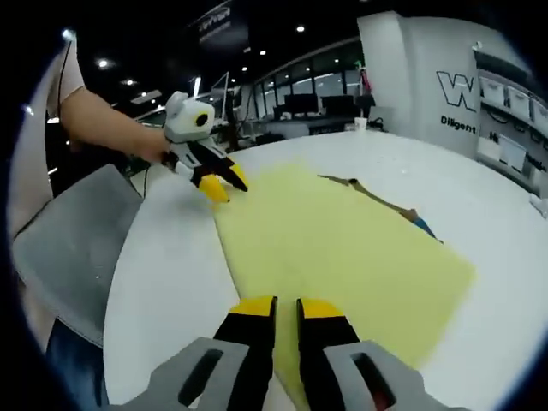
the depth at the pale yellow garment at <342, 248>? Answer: 164 millimeters
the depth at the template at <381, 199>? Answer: 245 millimeters
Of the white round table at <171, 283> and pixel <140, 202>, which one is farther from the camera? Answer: pixel <140, 202>
